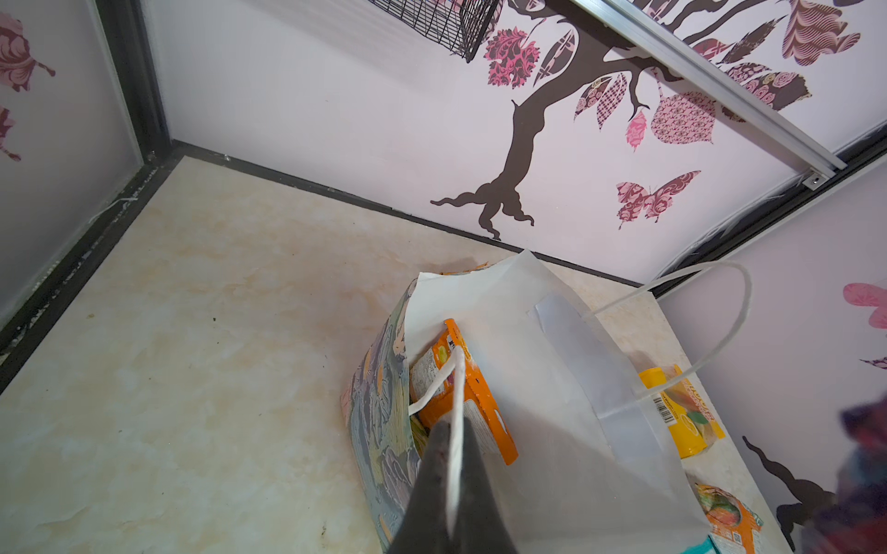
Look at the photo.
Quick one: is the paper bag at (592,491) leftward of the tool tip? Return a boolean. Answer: false
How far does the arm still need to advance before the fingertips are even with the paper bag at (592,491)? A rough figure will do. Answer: about 0.08 meters
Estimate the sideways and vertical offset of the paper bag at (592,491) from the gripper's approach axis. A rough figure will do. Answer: 0.12 meters right, then 0.17 meters down
